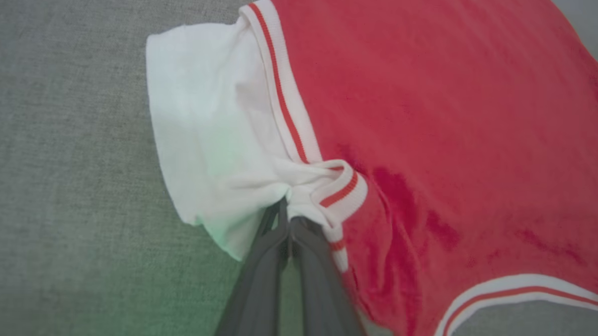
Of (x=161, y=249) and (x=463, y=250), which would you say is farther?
(x=463, y=250)

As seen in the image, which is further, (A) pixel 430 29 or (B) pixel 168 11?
(A) pixel 430 29

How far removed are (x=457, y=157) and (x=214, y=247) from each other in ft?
0.506

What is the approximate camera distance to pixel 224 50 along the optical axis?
0.431ft

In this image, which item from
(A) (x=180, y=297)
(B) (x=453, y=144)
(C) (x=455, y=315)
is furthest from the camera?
(B) (x=453, y=144)

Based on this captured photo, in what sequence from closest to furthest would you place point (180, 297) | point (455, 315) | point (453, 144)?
1. point (180, 297)
2. point (455, 315)
3. point (453, 144)

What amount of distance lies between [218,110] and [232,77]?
0.020 m

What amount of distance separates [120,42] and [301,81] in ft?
0.314

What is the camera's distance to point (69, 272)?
92 mm

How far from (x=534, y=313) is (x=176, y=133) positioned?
230mm

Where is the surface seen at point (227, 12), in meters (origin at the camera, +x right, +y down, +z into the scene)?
(-0.042, -0.092, 0.143)

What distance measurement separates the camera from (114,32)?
12.2 centimetres

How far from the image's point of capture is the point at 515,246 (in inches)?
5.80

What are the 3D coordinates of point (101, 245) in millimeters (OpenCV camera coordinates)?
(-81, 32, 97)

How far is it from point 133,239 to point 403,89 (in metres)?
0.172

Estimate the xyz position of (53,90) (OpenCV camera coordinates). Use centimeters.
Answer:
(-11.4, -3.6, 10.7)

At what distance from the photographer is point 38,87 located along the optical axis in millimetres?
106

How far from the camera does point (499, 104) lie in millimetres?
179

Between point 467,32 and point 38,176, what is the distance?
28.4cm

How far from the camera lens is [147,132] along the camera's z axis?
11.2cm

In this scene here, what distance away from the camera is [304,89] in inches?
5.36

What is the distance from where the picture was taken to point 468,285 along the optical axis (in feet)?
0.424

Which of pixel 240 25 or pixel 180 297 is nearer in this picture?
pixel 180 297
